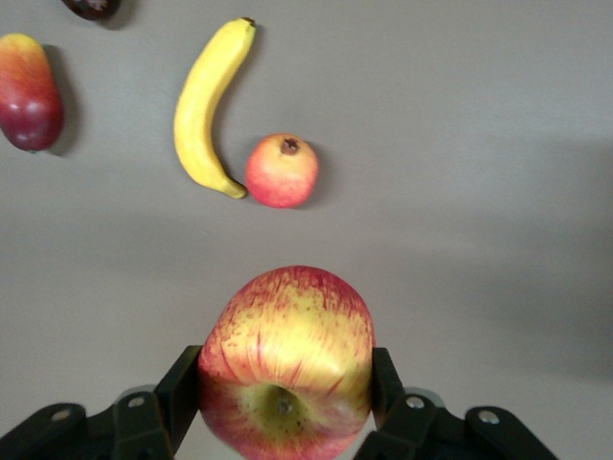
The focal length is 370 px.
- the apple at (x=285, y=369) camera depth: 12.4 cm.
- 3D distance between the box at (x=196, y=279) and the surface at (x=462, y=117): Not in view.
